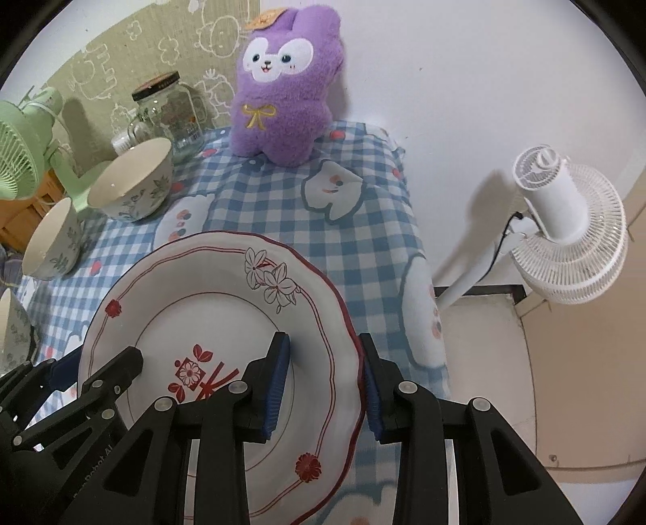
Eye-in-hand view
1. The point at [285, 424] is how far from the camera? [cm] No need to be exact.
approximately 11 centimeters
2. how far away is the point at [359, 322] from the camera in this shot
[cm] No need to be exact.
approximately 19 centimeters
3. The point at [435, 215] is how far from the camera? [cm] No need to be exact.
approximately 54 centimeters
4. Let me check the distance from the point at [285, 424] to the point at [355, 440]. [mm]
approximately 41 millimeters
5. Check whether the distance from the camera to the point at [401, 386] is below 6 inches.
yep
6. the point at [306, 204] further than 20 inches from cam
nope
